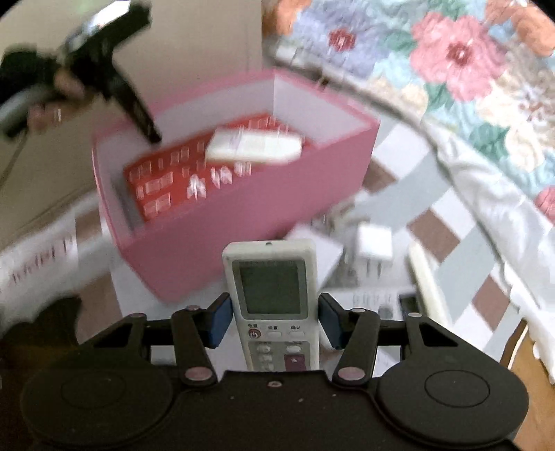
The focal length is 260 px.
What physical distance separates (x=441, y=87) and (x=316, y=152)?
25.1cm

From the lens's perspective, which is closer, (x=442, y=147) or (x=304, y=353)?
(x=304, y=353)

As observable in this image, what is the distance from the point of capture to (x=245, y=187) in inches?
7.69

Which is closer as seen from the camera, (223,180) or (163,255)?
(163,255)

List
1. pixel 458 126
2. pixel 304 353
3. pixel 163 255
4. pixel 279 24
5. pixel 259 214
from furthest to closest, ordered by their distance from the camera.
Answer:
pixel 279 24 > pixel 458 126 > pixel 259 214 > pixel 163 255 > pixel 304 353

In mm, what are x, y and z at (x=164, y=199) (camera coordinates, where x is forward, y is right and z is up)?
(295, -133, 49)

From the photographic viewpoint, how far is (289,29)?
0.338 m

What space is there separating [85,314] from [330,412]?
31.4 centimetres

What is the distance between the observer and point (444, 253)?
27.9 cm

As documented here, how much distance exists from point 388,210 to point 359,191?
0.156 feet

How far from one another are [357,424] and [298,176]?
20.9 centimetres

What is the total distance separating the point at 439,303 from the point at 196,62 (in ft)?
1.520

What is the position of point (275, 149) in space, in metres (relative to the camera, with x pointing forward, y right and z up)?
(0.327, 0.002, 0.119)

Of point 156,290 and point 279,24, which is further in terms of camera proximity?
point 279,24

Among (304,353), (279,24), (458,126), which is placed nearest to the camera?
(304,353)

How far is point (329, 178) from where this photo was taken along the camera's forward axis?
0.263 m

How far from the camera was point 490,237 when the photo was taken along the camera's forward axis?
28.2 cm

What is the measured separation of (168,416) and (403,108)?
43.4cm

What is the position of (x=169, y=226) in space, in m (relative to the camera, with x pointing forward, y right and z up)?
(0.174, -0.074, 0.009)

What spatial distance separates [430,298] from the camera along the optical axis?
0.690 feet

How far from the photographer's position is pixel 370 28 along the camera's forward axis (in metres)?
0.284

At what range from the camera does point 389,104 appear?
345 mm

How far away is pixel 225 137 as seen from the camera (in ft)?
1.139
